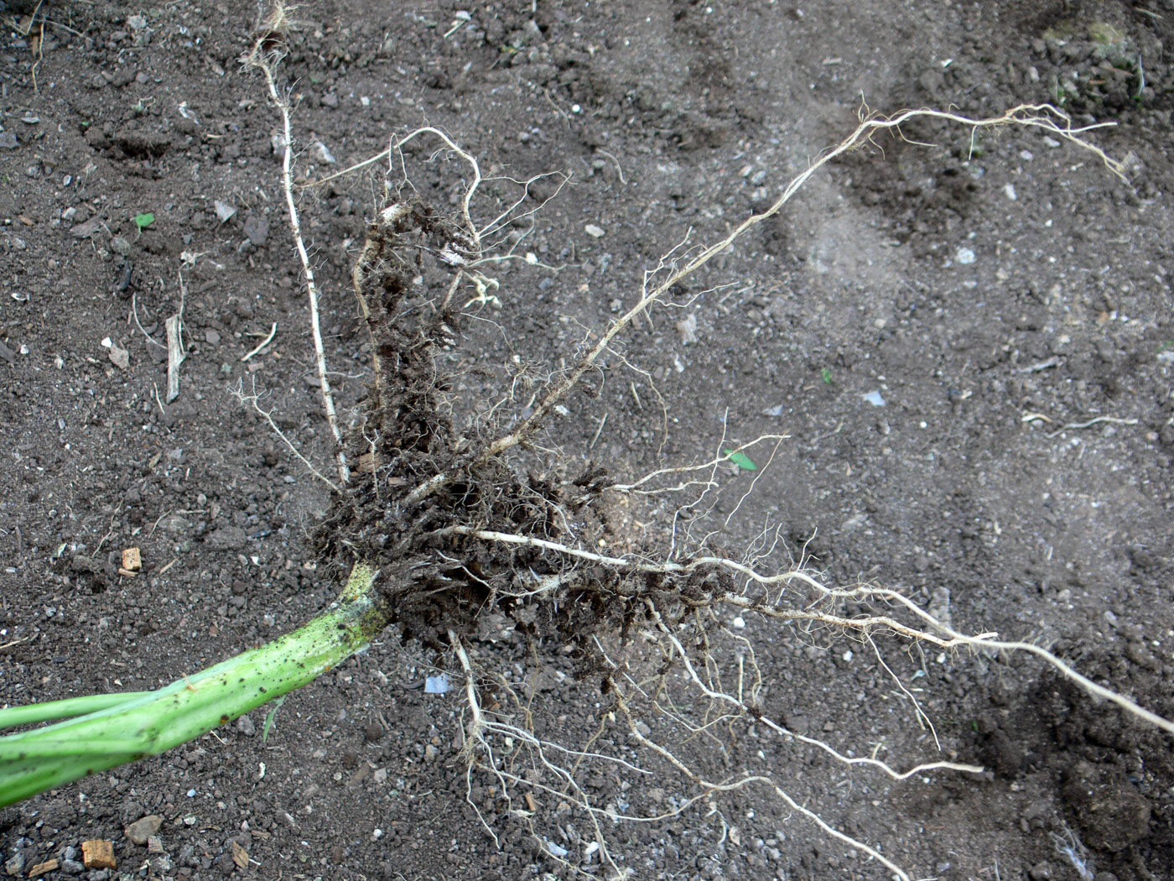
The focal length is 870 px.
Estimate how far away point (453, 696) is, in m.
0.356
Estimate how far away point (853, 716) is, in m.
0.380
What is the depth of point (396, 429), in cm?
34.1
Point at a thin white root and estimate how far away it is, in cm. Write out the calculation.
Position in the image: (710, 252)
Edge pixels: (411, 498), (1045, 105)
Size in the image = √((1045 - 411)² + (498 - 105)²) = 746 px
Real size ≈ 28.0 cm
Distance = focal length × real size / size in the image = 870 × 28.0 / 746 = 32.7 cm
